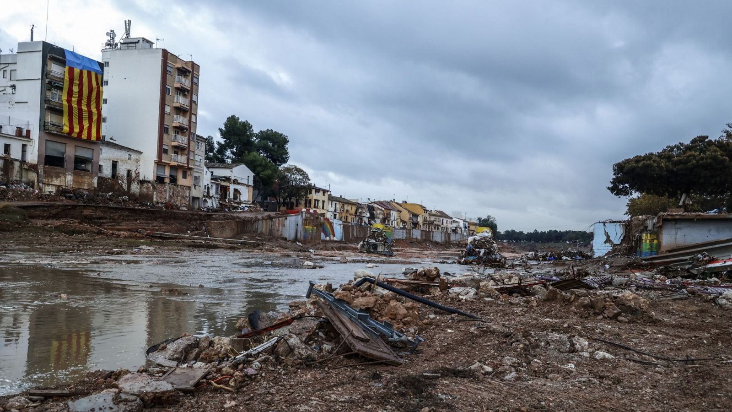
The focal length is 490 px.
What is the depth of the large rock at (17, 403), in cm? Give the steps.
Edge pixels: (5, 409), (30, 400)
Actual size ~ 22.6 cm
Size in the image = sqrt((30 - 5)**2 + (409 - 400)**2) = 27 px
Distance from the camera = focal length * actual size / size in the image = 490 * 22.6 / 27 = 410.1 cm
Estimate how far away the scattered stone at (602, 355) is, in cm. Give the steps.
Edge pixels: (592, 356), (614, 356)
Actual size ~ 26.6 cm
Size in the image = 614 - 592 = 22 px
Distance from the camera = focal length * actual size / size in the image = 490 * 26.6 / 22 = 592.5 cm
